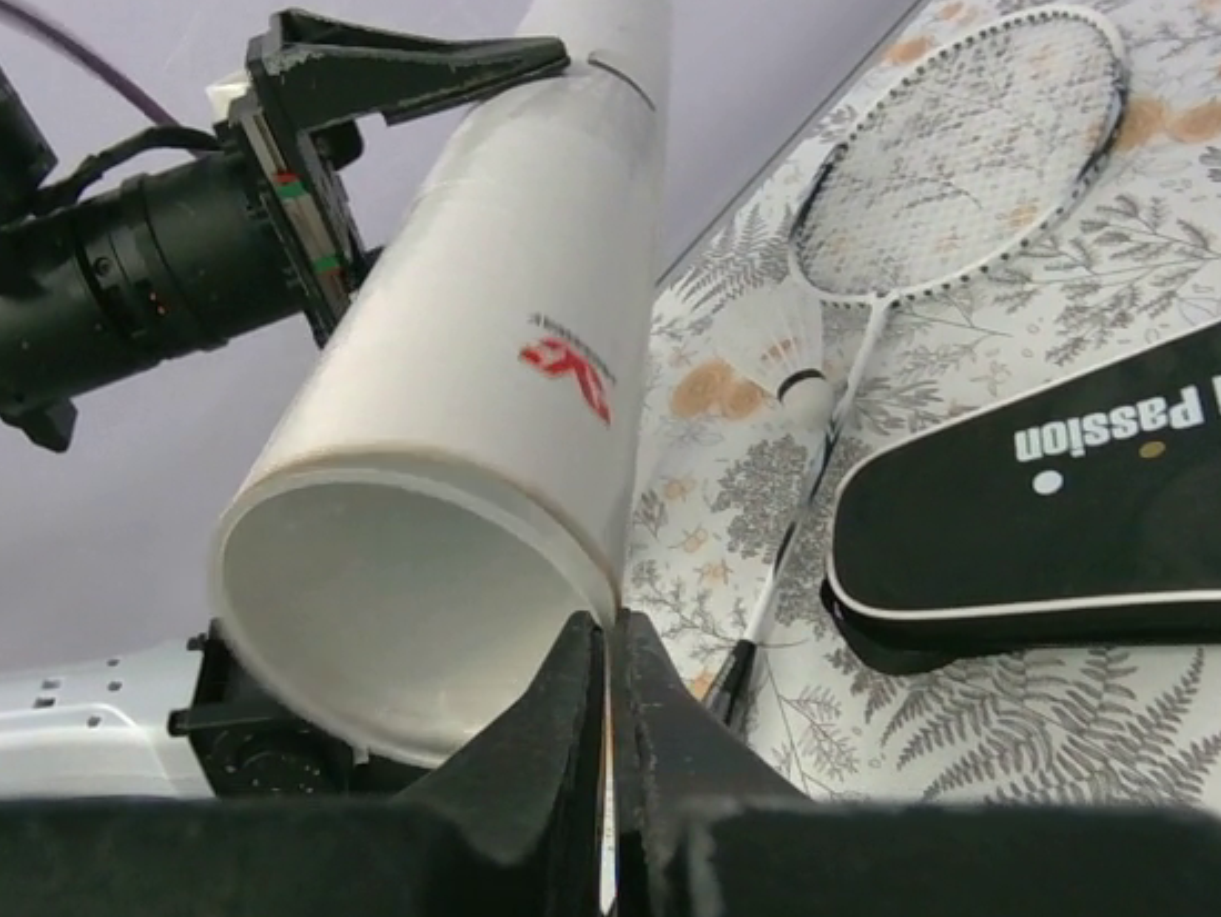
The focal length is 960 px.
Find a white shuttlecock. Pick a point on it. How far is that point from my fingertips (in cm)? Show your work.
Where the fingertips would meet: at (609, 635), depth: about 14.9 cm
White shuttlecock: at (767, 329), depth: about 58.4 cm
Ahead = object depth - fingertip depth = 58.4 - 14.9 = 43.5 cm
Right of the fingertips: about 9.3 cm
Down from the fingertips: about -13.2 cm
Straight-line distance = sqrt(ahead^2 + right^2 + down^2) = sqrt(43.5^2 + 9.3^2 + (-13.2)^2) = 46.4 cm
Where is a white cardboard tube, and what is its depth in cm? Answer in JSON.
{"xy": [420, 538], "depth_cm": 16.0}
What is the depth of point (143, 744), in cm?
41.7
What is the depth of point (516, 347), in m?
0.164
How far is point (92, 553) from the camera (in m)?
0.697
